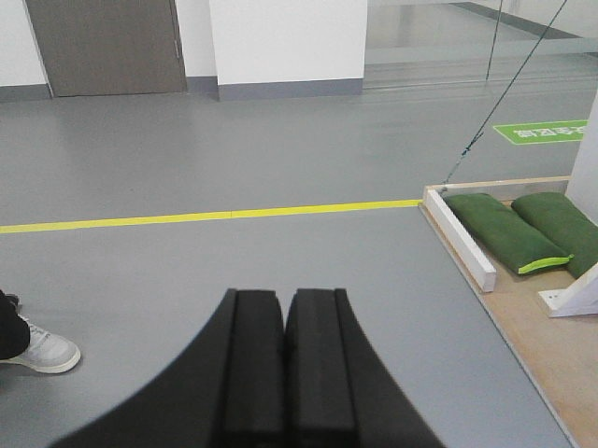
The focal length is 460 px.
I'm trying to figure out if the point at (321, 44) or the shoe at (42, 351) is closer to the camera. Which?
The shoe at (42, 351)
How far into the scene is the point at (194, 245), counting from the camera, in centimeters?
Roughly 167.8 centimeters
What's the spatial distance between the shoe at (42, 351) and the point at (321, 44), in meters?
Roughly 2.368 meters
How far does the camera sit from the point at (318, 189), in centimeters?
Roughly 200.2 centimeters
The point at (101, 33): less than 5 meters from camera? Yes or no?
Yes
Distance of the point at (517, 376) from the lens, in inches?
Roughly 45.2 inches
